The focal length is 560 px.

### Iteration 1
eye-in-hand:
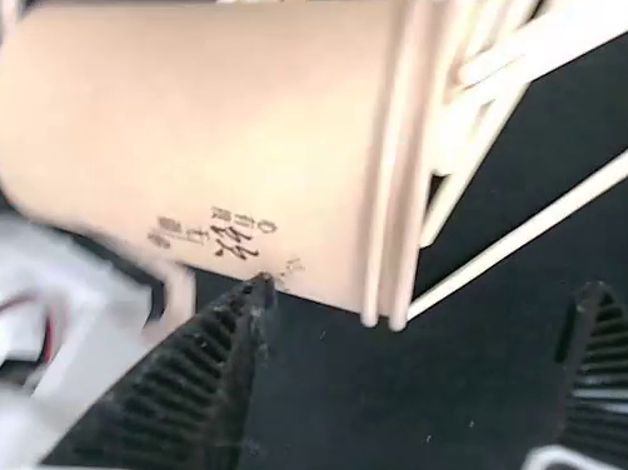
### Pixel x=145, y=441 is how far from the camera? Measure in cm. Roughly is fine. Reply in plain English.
I'd say 9 cm.

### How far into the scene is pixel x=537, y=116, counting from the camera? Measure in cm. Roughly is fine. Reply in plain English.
Maybe 17 cm.


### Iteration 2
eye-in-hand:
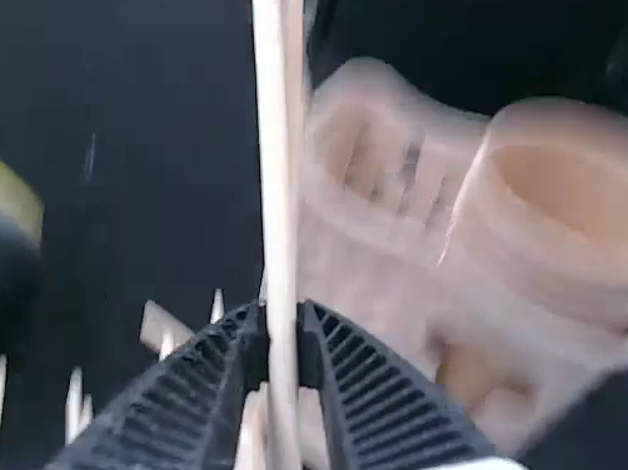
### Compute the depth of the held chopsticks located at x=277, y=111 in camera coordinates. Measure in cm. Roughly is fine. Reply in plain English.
Close to 12 cm.

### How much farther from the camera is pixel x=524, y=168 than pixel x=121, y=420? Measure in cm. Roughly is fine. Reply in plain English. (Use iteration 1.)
by 9 cm


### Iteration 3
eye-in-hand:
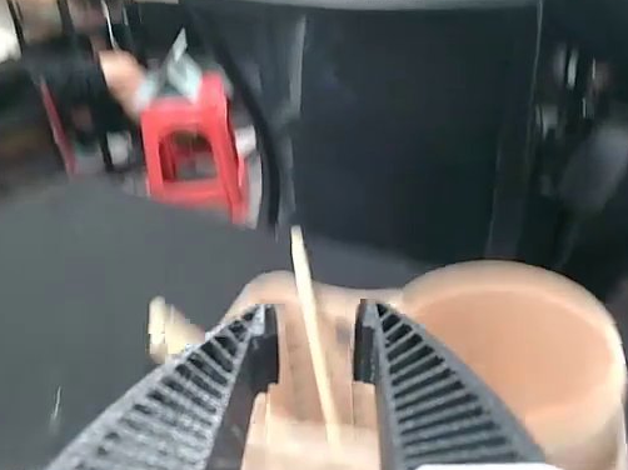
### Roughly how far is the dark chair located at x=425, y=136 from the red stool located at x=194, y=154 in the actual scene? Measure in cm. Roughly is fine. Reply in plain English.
My estimate is 139 cm.

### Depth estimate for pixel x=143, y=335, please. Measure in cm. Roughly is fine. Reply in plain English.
Around 44 cm.

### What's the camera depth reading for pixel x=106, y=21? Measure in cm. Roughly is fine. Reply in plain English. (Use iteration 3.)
The depth is 200 cm.

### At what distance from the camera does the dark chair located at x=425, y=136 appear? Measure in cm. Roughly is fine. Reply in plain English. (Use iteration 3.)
About 58 cm.


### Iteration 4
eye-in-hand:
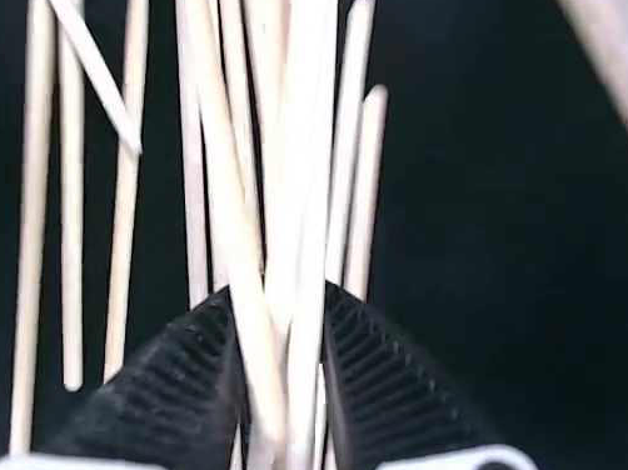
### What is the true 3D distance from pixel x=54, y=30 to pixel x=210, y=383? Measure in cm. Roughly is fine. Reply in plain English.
My estimate is 13 cm.


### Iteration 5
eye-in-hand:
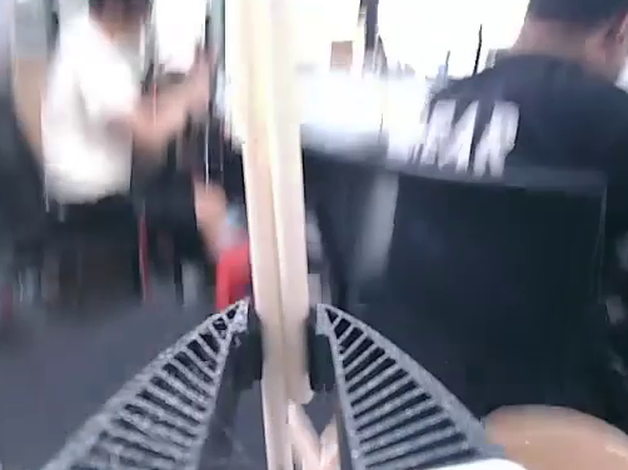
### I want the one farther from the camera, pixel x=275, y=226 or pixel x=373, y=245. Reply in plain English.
That's pixel x=373, y=245.

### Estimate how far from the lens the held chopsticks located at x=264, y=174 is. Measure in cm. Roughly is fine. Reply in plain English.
I'd say 12 cm.

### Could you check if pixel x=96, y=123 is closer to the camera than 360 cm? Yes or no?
Yes.

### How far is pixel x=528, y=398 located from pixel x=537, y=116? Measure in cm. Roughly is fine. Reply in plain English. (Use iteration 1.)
I'd say 12 cm.

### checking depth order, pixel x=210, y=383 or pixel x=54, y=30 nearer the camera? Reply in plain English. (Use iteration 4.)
Pixel x=210, y=383 is closer.


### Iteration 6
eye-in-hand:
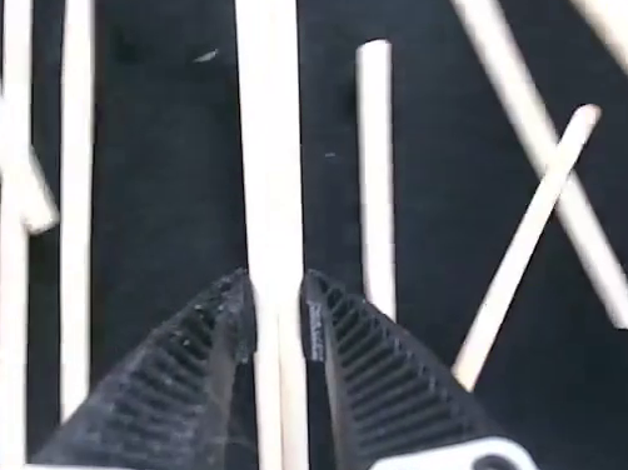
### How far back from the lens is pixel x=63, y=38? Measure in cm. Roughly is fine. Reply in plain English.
About 15 cm.

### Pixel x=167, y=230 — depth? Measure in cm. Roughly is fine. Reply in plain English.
About 15 cm from the camera.

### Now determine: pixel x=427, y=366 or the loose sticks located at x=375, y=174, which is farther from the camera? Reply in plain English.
The more distant is the loose sticks located at x=375, y=174.

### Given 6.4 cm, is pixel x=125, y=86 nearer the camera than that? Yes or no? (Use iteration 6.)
No.

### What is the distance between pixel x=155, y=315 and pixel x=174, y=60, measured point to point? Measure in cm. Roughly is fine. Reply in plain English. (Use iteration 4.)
Best guess: 8 cm.

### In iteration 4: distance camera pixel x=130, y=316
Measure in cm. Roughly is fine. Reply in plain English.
That's 19 cm.

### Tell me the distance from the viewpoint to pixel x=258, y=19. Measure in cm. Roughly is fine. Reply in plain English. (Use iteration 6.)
15 cm from the camera.

